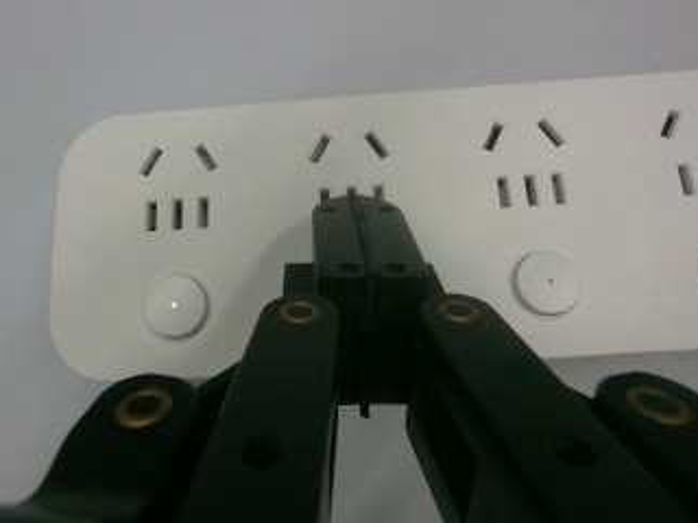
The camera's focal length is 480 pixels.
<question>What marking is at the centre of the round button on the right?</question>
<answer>A small dark dot</answer>
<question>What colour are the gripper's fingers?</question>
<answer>The gripper's fingers are black.</answer>
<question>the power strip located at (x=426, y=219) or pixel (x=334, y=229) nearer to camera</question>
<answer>Between the power strip located at (x=426, y=219) and pixel (x=334, y=229), the one more in the foreground is pixel (x=334, y=229).</answer>
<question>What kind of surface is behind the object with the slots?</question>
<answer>It is a plain, smooth, pale grey surface.</answer>
